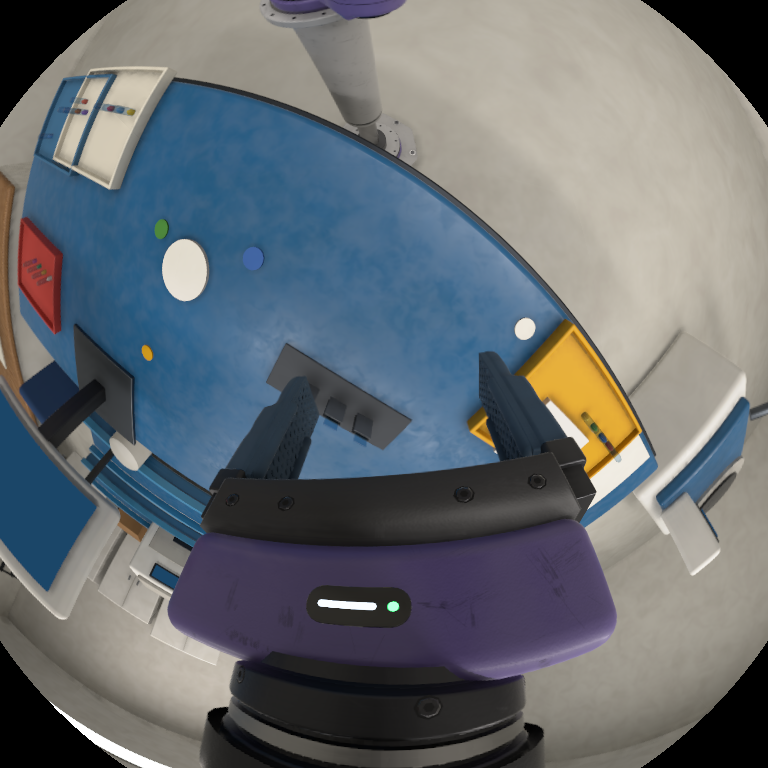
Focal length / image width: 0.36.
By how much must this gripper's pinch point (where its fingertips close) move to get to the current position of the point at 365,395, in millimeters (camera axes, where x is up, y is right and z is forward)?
(-20, -39, 359)

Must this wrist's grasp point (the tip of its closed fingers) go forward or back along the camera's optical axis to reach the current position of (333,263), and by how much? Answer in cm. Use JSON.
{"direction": "forward", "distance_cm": 24.7}

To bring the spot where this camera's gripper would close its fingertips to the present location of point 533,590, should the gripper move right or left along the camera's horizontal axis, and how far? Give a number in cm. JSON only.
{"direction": "right", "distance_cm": 2.0}

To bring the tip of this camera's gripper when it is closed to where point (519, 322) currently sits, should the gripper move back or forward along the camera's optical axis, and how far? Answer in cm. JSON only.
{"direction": "forward", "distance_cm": 27.4}

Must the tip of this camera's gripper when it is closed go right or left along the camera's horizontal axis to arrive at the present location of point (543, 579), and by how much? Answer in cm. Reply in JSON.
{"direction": "right", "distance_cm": 2.3}

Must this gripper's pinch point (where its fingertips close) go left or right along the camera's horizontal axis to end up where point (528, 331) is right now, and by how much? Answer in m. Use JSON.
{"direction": "right", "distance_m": 0.246}

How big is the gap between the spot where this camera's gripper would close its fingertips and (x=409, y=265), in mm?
306

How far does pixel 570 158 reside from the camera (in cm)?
81.5

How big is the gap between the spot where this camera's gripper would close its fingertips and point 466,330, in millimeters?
333

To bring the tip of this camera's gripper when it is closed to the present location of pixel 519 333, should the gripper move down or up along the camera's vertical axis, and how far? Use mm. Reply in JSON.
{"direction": "up", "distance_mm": 88}

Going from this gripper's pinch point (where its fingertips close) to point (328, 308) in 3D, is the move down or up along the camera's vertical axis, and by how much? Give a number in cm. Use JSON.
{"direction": "up", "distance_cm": 12.4}

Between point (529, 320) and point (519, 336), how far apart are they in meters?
0.034

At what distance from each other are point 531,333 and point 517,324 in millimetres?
34

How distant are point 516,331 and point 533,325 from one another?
34mm

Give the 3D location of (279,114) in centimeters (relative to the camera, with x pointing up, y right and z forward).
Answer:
(42.2, -16.4, 26.7)

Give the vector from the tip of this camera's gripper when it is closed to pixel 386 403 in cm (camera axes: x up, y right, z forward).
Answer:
(-3.6, -0.1, 37.3)

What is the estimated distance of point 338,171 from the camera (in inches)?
12.80

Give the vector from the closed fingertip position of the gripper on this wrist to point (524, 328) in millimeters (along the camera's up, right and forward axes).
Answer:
(97, 237, 279)

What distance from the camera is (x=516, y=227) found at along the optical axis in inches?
41.24

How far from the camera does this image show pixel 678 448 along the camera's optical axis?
36.63 inches
